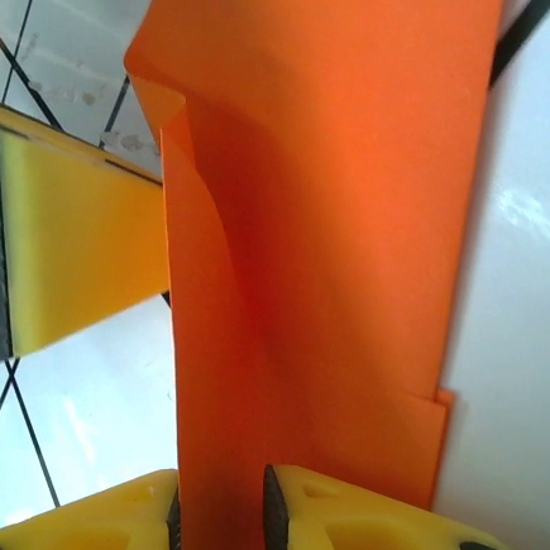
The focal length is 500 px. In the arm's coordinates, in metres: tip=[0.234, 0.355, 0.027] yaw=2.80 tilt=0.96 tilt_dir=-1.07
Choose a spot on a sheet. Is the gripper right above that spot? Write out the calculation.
Sheet: pixel (344, 229)
Spot straight below the gripper: (228, 493)
Error right in the image ≈ 0.020 m
Error up in the image ≈ 0.048 m
Image right, in the arm's axes = (cos(yaw), sin(yaw)) = (cos(2.80), sin(2.80)) = (-0.942, 0.335)
Image up, in the arm's axes = (-sin(yaw), cos(yaw)) = (-0.335, -0.942)
Move = error right * image right + error up * image up = 0.020 * (-0.942, 0.335) + 0.048 * (-0.335, -0.942) = (-0.035, -0.039) m
Goal = tip + move = (0.234, 0.355) + (-0.035, -0.039) = (0.199, 0.316) m
Distance to move = sqrt((-0.035)^2 + (-0.039)^2) = 0.052 m
Lined up (within 0.02 m)? 0.052 >= 0.02, so no
